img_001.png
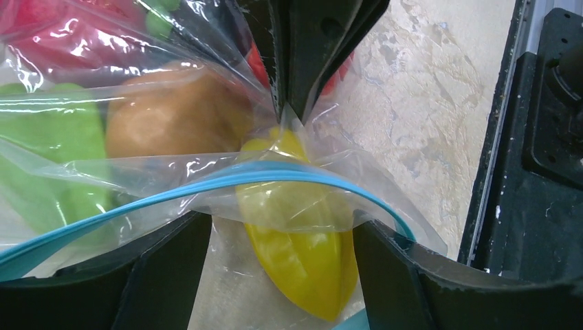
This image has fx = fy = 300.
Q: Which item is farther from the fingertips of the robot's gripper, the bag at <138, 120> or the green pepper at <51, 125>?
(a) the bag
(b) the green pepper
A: b
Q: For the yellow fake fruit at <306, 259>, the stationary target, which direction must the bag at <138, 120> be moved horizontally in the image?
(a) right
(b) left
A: a
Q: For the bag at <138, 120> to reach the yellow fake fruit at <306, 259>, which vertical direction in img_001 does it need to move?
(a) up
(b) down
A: b
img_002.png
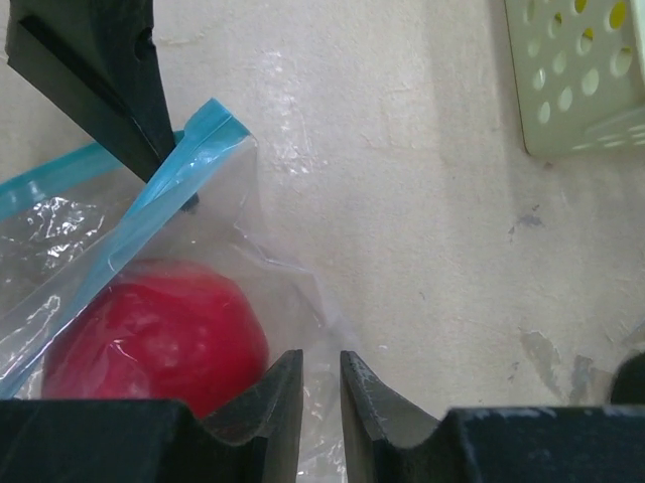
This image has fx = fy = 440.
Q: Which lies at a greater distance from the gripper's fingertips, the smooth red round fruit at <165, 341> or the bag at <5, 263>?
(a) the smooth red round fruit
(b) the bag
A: b
